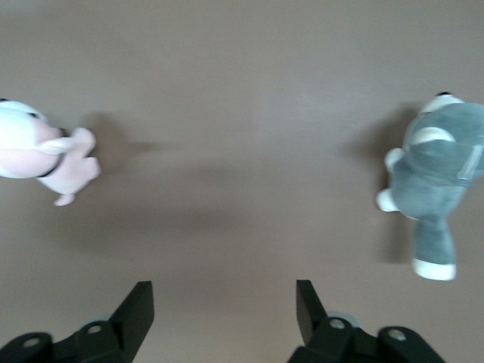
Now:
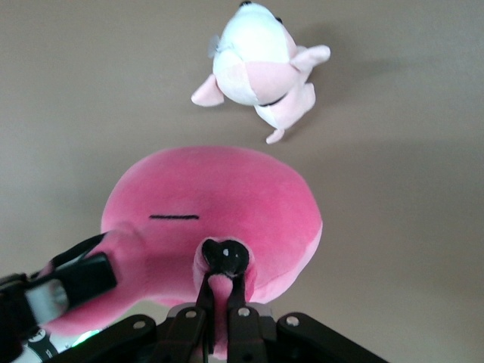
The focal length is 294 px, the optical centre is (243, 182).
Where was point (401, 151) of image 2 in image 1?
[168, 212]
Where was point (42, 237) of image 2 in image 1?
out of view
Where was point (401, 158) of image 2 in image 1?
[169, 217]
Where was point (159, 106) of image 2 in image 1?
out of view
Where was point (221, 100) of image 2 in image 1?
out of view
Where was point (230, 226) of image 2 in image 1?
out of view
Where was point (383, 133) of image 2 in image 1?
[154, 197]
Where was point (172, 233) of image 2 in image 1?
out of view
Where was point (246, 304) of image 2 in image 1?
on the gripper
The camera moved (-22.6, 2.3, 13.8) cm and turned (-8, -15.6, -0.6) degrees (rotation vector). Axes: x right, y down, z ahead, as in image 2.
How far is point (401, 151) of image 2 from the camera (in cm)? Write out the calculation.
Same point in image 1: (168, 212)
Lens distortion: small
With the camera's turn undone = (168, 212) rotated by (8, 15.6, 0.6) degrees = (250, 170)
Parallax in x = 250 − 401 = -151 px
Pixels from centre = 250 − 243 = 7 px
Depth = (focal length × move right − pixels from centre × move ahead) / parallax = (294 × (-22.6) − 7 × 13.8) / (-151) = (-6644.4 − 96.6) / (-151) = -6741 / (-151) = 44.6 cm
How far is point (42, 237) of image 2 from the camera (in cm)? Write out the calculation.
Same point in image 1: out of view, so can't triangulate
Depth ≈ 82.0 cm
